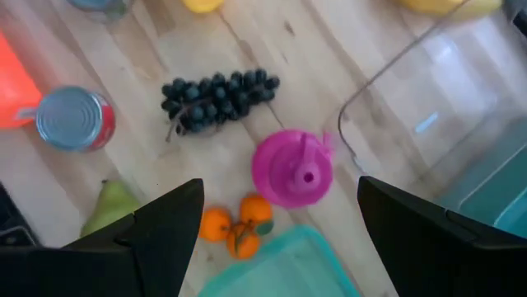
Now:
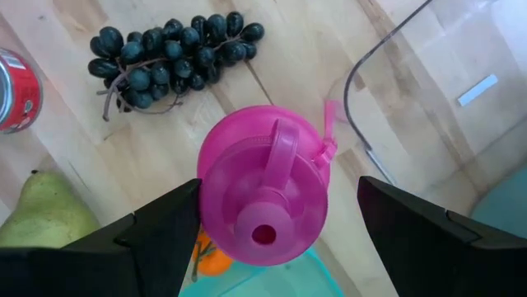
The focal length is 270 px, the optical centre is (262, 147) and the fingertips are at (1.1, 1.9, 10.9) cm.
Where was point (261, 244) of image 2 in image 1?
[307, 182]
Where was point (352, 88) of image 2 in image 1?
[342, 120]
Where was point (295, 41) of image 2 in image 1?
[300, 89]
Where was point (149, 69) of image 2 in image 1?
[204, 106]
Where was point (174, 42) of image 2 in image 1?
[221, 88]
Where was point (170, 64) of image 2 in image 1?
[217, 103]
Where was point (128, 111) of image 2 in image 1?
[183, 135]
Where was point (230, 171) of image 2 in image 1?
[283, 158]
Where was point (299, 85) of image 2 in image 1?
[304, 118]
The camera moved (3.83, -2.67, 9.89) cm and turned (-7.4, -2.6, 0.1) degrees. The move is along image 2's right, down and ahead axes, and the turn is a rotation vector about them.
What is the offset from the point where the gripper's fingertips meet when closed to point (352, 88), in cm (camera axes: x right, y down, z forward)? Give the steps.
Match in image 1: (342, 120)
Lens distortion: small
With the camera's turn undone = (342, 120) rotated by (7.4, 2.6, -0.1) degrees = (357, 83)
Disparity in x = 357 - 352 = 5 px, too small to triangulate
Estimated depth ≈ 26.3 cm
Right of the camera = (x - centre x) * depth / focal length = (352 - 262) * 26.3 / 270 = 8.8 cm
Down from the camera = (y - centre y) * depth / focal length = (88 - 147) * 26.3 / 270 = -5.7 cm
From the fingertips = (right, down, depth) - fingertips = (8.8, -5.7, 26.3) - (1.1, 1.9, 10.9) = (7.7, -7.6, 15.4) cm
Would the fingertips close on that exact spot? no
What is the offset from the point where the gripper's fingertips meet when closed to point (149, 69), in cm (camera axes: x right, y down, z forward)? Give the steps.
Match in image 1: (204, 106)
Lens distortion: small
With the camera's turn undone = (204, 106) rotated by (7.4, 2.6, -0.1) degrees = (215, 70)
Disparity in x = 215 - 149 = 66 px
Pixels from centre = 215 - 262 = -47 px
Depth = (focal length * move right - pixels from centre * move ahead) / disparity = (270 * 3.83 - (-47) * 9.89) / 66 = (1034.1 - (-464.83)) / 66 = 1498.93 / 66 = 22.7 cm
Right of the camera = (x - centre x) * depth / focal length = (149 - 262) * 22.7 / 270 = -9.5 cm
Down from the camera = (y - centre y) * depth / focal length = (69 - 147) * 22.7 / 270 = -6.6 cm
From the fingertips = (right, down, depth) - fingertips = (-9.5, -6.6, 22.7) - (1.1, 1.9, 10.9) = (-10.6, -8.5, 11.8) cm
Would the fingertips close on that exact spot? no
